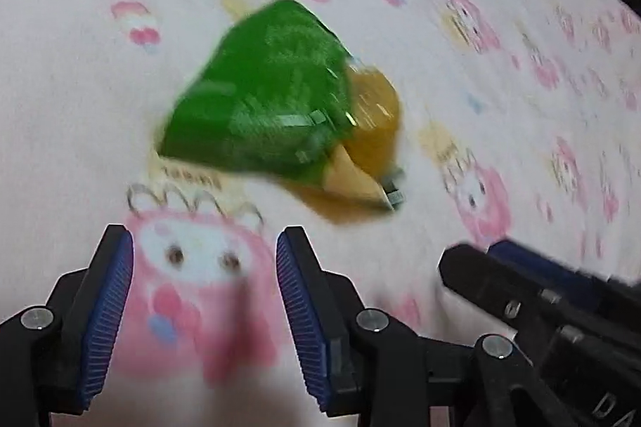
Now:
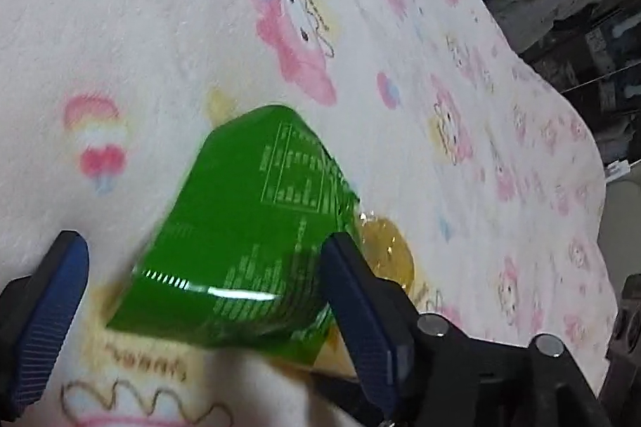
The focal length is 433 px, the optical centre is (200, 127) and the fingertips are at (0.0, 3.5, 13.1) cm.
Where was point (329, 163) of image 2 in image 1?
[321, 30]
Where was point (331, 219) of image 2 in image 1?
[321, 68]
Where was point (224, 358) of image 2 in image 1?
[251, 177]
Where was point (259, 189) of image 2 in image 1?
[264, 55]
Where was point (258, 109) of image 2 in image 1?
[263, 4]
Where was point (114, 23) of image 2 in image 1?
out of view
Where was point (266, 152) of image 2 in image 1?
[268, 29]
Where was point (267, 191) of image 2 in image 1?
[270, 55]
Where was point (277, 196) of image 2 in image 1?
[277, 56]
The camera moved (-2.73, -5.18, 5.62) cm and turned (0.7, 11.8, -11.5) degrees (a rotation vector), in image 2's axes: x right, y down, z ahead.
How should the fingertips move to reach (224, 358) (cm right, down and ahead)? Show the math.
In image 1: (251, 177)
Lens distortion: too large to triangulate
Depth by eye ≈ 11.4 cm
Right of the camera ≈ 0.7 cm
Down from the camera ≈ 6.8 cm
From the fingertips = (right, down, depth) - fingertips = (0.7, 6.8, 11.4) - (0.0, 3.5, 13.1) = (0.7, 3.3, -1.7) cm
Between the fingers? no
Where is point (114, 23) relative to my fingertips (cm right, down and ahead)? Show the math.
In image 1: out of view, so can't triangulate
Depth by eye ≈ 13.0 cm
Right of the camera = (x - centre x) · depth / focal length = (114 - 200) · 13.0 / 433 = -2.6 cm
Down from the camera = (y - centre y) · depth / focal length = (23 - 127) · 13.0 / 433 = -3.1 cm
From the fingertips = (right, down, depth) - fingertips = (-2.6, -3.1, 13.0) - (0.0, 3.5, 13.1) = (-2.6, -6.6, -0.1) cm
Between the fingers? no
